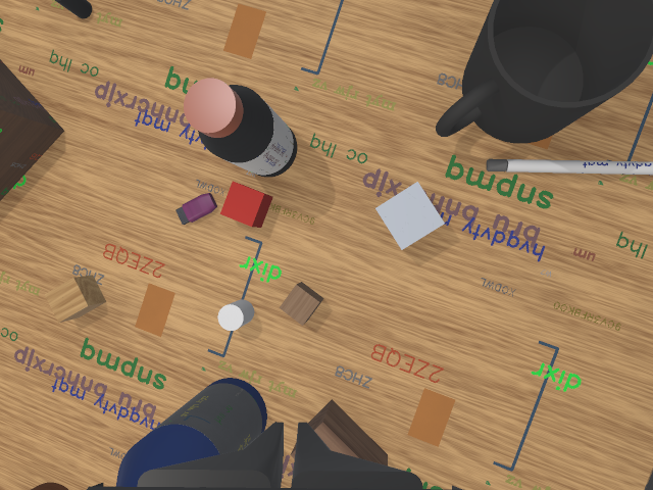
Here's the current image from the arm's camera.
Hey, which is nearer the camera, the bottle at <199, 430> or pixel <373, 427>?

The bottle at <199, 430>

Compute the depth of the block at <301, 303> in camera coordinates.

~360 mm

Where along the depth axis is the cube at <246, 205>, counting from the camera?

~360 mm

How much distance separates the camera from the mug at <549, 64>?

~350 mm

what depth is pixel <38, 181> at

~414 mm

The cylinder at <236, 314> is how far from the camera?

~361 mm

I want to know how far the plug at <196, 208> is from the camera.

~385 mm

